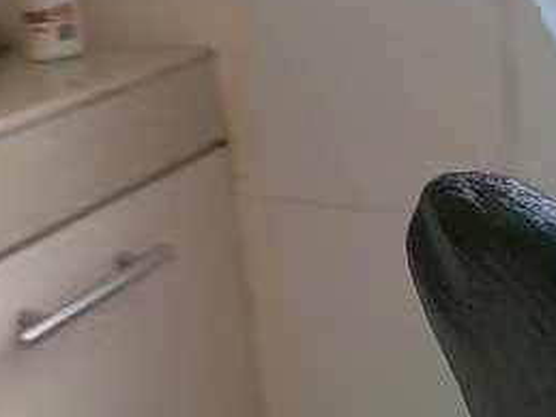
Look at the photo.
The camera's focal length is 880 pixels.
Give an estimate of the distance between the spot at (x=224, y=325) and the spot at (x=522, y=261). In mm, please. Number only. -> 751
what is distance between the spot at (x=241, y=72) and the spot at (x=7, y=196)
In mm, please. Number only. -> 269
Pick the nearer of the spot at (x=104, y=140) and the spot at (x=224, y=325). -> spot at (x=104, y=140)
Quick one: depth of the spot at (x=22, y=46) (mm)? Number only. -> 828
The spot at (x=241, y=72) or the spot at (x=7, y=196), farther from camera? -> spot at (x=241, y=72)
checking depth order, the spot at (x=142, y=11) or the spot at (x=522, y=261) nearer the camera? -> spot at (x=522, y=261)
